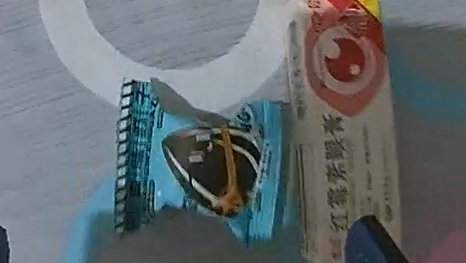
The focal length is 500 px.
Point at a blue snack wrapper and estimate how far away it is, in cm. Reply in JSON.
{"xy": [204, 165], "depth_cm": 15.7}
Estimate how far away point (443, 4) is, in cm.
20.2
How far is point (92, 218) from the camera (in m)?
0.178
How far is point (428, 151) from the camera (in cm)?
19.3
